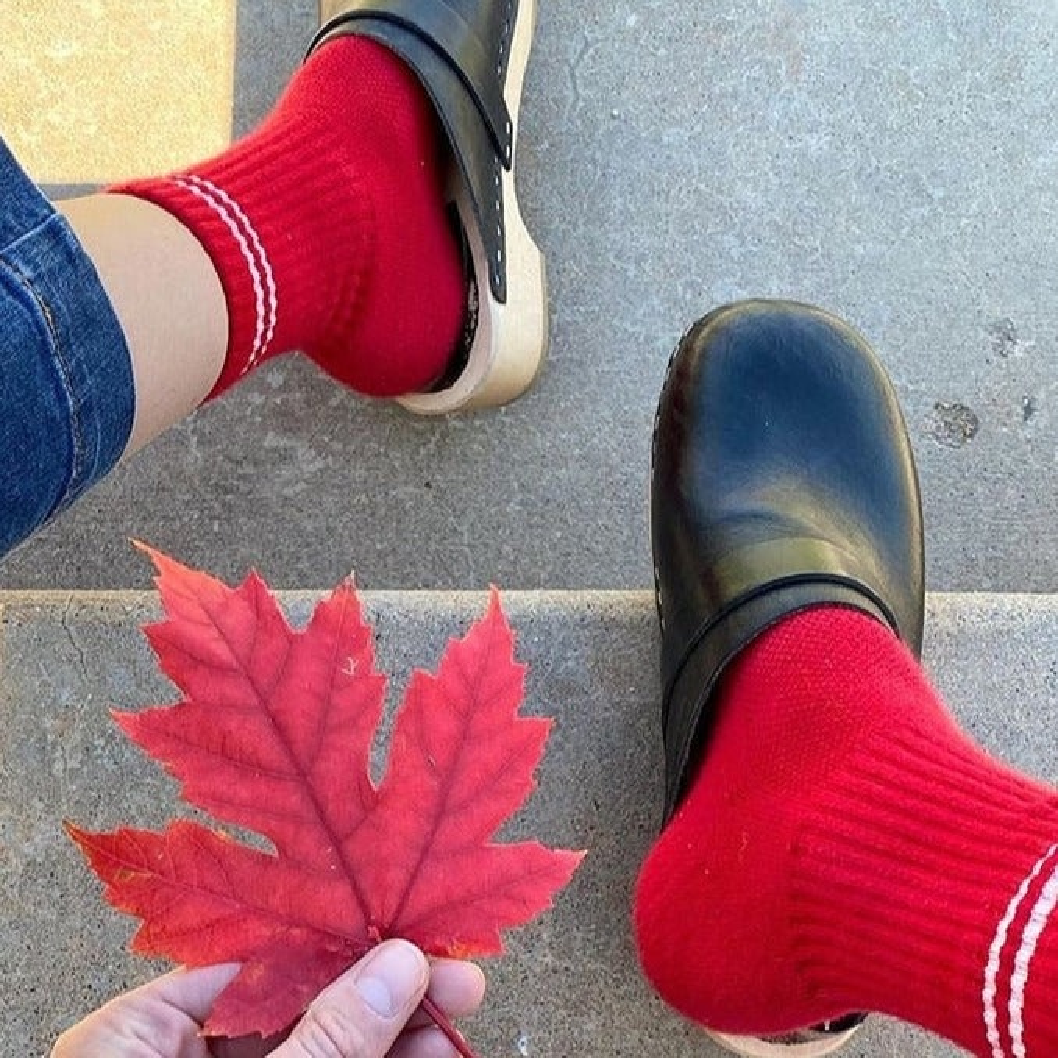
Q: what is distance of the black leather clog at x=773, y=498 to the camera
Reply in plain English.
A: I'd estimate 673 mm.
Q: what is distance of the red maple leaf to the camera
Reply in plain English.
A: I'd estimate 445 mm.
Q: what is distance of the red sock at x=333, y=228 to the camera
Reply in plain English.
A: I'd estimate 669 mm.
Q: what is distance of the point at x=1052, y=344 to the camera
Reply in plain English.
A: I'd estimate 740 mm.
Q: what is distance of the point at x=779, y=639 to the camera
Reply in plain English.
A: I'd estimate 624 mm.
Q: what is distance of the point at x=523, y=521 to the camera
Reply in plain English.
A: I'd estimate 731 mm.
